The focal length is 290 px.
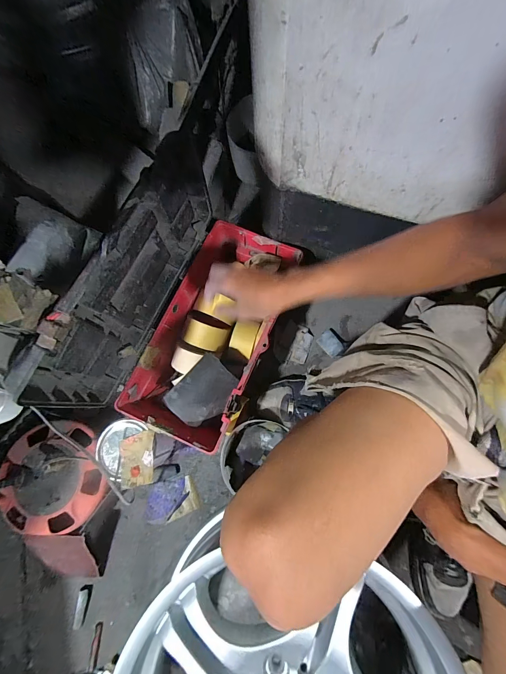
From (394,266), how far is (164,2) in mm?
751

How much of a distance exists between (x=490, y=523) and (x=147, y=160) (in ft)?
3.059

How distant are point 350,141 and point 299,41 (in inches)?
4.44

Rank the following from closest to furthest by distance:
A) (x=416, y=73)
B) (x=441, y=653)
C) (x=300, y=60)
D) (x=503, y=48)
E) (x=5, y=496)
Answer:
1. (x=503, y=48)
2. (x=416, y=73)
3. (x=300, y=60)
4. (x=441, y=653)
5. (x=5, y=496)

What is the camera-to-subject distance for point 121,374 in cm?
52.8

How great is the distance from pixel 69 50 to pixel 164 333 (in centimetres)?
74.8

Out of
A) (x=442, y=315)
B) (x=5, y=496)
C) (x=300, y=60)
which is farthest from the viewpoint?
(x=5, y=496)

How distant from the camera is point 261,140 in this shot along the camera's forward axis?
0.392 metres

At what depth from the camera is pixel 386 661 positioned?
1.755 ft

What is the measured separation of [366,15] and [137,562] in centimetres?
87.3

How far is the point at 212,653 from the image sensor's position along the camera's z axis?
15.96 inches

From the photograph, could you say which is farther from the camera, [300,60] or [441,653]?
[441,653]

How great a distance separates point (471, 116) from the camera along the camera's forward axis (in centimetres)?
25.7

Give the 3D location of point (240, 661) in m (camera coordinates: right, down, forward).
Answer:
(-0.015, 0.436, 0.410)

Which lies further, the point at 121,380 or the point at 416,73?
the point at 121,380

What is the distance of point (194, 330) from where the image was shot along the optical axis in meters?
0.587

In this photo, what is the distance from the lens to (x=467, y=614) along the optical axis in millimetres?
548

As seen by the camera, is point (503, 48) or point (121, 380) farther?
point (121, 380)

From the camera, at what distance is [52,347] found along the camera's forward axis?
1.115 ft

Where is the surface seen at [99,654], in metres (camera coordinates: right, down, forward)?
(-0.285, 0.594, 0.581)

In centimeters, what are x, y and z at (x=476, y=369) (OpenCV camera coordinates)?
(23.6, 3.4, 29.7)

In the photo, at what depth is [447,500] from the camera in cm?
34.3

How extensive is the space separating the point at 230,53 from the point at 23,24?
47.3 cm
